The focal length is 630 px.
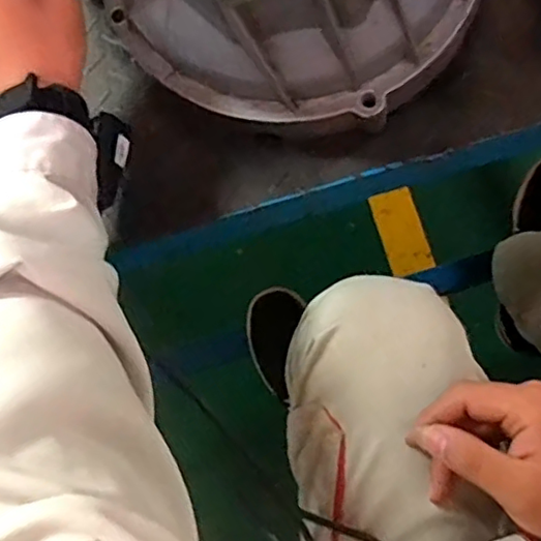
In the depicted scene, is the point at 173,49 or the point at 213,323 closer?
the point at 173,49

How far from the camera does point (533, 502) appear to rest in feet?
1.122

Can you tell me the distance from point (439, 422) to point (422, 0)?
0.275 meters

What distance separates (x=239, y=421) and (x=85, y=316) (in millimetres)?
557

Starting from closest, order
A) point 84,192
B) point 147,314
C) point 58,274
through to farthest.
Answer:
point 58,274, point 84,192, point 147,314

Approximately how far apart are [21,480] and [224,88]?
11.45 inches

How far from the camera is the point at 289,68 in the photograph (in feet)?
1.400

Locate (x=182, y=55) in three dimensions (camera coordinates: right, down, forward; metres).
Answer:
(-0.060, -0.151, 0.446)

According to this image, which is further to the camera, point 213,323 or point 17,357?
point 213,323

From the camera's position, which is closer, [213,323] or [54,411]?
[54,411]

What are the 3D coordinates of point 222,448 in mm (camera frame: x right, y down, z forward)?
(-58, 230, 850)

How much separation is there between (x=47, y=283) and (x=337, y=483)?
221 millimetres

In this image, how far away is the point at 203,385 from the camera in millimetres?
863

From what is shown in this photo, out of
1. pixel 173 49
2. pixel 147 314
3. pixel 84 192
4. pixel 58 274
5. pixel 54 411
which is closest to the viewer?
pixel 54 411

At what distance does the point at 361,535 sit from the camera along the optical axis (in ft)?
1.325

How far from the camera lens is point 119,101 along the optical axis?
1.774 feet

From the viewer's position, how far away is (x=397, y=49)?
42.4 cm

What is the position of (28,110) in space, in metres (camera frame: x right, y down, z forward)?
(-0.145, -0.098, 0.401)

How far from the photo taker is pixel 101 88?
1.747ft

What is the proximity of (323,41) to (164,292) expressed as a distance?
0.516 m

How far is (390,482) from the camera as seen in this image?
399 mm

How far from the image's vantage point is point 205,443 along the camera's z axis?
33.29 inches

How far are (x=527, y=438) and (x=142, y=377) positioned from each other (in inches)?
8.57
